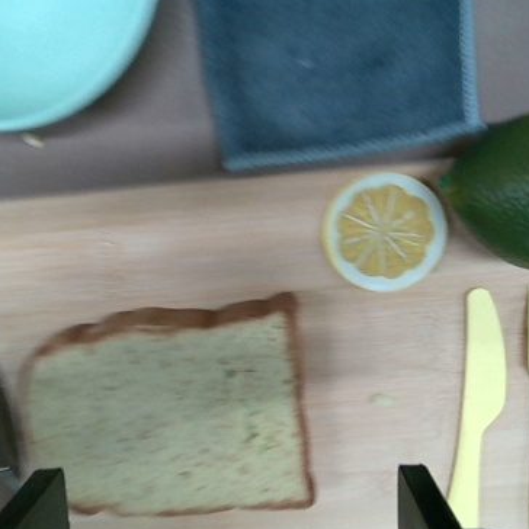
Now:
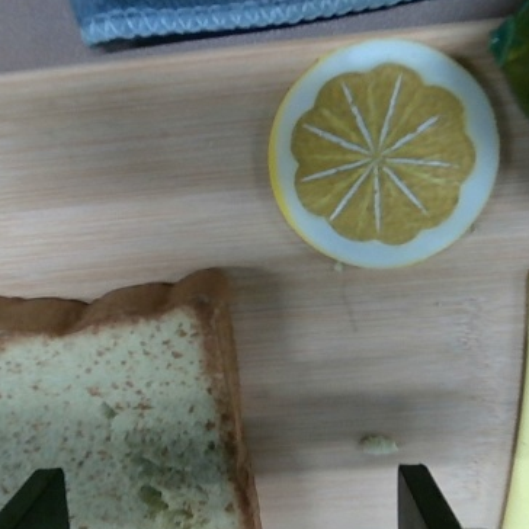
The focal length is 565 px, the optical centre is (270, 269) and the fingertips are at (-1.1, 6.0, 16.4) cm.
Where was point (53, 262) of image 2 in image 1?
[193, 288]
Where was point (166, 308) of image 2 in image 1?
[267, 313]
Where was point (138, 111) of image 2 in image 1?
[253, 205]
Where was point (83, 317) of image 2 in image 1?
[220, 318]
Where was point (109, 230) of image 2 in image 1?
[229, 269]
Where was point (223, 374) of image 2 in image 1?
[298, 350]
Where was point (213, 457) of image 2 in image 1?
[287, 401]
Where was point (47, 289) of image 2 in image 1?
[189, 304]
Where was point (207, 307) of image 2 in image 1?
[291, 312]
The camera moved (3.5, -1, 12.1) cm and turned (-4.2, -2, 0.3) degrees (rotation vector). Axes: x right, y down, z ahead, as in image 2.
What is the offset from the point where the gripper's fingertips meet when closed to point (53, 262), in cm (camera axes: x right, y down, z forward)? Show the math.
In image 1: (193, 288)
Lens distortion: small
Without the rotation = (193, 288) rotated by (4.2, 2, -0.3) degrees = (213, 247)
Parallax in x = 213 - 53 = 160 px
Pixels from centre = 213 - 270 = -57 px
Depth = (focal length · move right - pixels from centre · move ahead) / parallax = (565 · 3.5 - (-57) · 12.1) / 160 = (1977.5 - (-689.7)) / 160 = 2667.2 / 160 = 16.7 cm
Right of the camera = (x - centre x) · depth / focal length = (53 - 270) · 16.7 / 565 = -6.4 cm
Down from the camera = (y - centre y) · depth / focal length = (262 - 269) · 16.7 / 565 = -0.2 cm
From the fingertips = (right, down, depth) - fingertips = (-6.4, -0.2, 16.7) - (-1.1, 6.0, 16.4) = (-5.3, -6.2, 0.3) cm
Between the fingers? no
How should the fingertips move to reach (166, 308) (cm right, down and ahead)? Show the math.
In image 1: (267, 313)
Lens distortion: small
Without the rotation = (267, 313) rotated by (4.2, 2, -0.3) degrees = (287, 271)
Parallax in x = 287 - 166 = 121 px
Pixels from centre = 287 - 270 = 17 px
Depth = (focal length · move right - pixels from centre · move ahead) / parallax = (565 · 3.5 - 17 · 12.1) / 121 = (1977.5 - 205.7) / 121 = 1771.8 / 121 = 14.6 cm
Right of the camera = (x - centre x) · depth / focal length = (166 - 270) · 14.6 / 565 = -2.7 cm
Down from the camera = (y - centre y) · depth / focal length = (308 - 269) · 14.6 / 565 = 1.0 cm
From the fingertips = (right, down, depth) - fingertips = (-2.7, 1.0, 14.6) - (-1.1, 6.0, 16.4) = (-1.6, -5.0, -1.8) cm
Between the fingers? no
